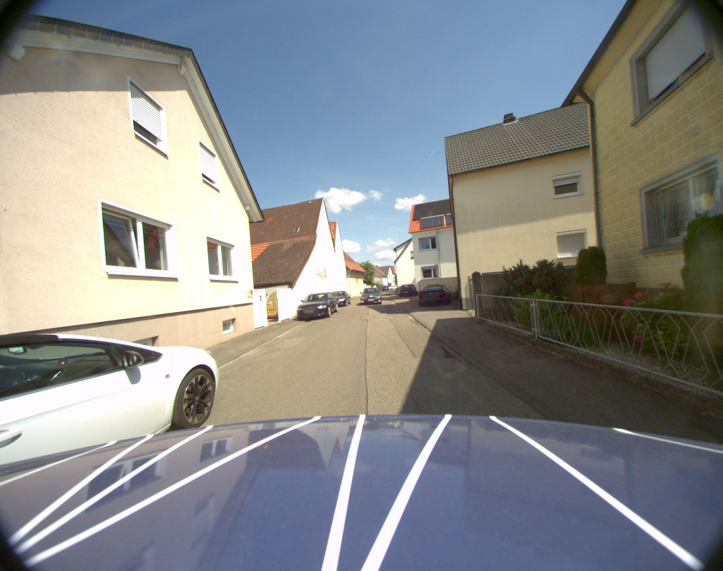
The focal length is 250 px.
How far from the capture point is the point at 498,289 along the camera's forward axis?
8.09 m

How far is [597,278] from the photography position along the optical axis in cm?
600

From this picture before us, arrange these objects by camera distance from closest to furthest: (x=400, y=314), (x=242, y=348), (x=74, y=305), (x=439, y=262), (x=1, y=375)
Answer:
(x=1, y=375) → (x=74, y=305) → (x=242, y=348) → (x=400, y=314) → (x=439, y=262)

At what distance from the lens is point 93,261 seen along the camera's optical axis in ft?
15.1

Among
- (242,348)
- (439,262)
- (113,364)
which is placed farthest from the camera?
(439,262)

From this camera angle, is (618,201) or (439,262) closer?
(618,201)

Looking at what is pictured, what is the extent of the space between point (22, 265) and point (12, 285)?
32 centimetres

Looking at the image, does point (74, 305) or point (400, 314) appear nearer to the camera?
point (74, 305)

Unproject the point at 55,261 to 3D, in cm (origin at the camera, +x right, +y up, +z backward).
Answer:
(-491, 43, -406)

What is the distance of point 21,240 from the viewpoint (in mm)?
3662

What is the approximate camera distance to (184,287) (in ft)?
22.6

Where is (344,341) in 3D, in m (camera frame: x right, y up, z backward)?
(-0.57, -1.64, -7.91)

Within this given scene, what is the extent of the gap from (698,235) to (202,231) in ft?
34.4

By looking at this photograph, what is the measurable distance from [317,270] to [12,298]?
17.5 meters

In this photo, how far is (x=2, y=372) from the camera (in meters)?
1.72

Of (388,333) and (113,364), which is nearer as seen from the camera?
(113,364)

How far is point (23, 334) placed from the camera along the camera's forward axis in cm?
362

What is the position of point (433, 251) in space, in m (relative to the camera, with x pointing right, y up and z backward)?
(6.88, 3.55, -24.74)

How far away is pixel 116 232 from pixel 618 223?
11.7 m

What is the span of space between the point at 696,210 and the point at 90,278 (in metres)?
11.0

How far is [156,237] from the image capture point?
6.46m

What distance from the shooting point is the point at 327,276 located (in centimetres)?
2465

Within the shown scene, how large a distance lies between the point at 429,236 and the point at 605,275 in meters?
19.3
